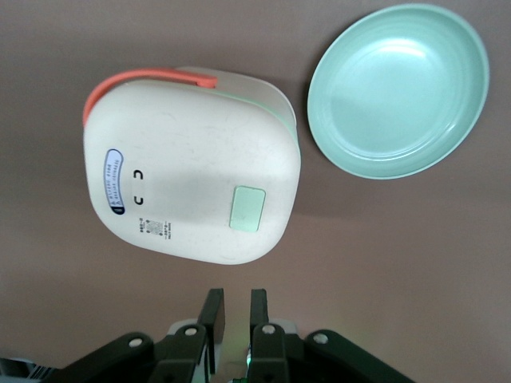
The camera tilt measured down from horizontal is 61 deg.
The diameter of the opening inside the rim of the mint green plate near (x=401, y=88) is 7.4 inches.
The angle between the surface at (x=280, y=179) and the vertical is 67 deg.
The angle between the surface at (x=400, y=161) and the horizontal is 28 deg.
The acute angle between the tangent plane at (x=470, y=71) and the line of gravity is 65 deg.
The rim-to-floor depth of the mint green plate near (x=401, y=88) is 0.7 inches.
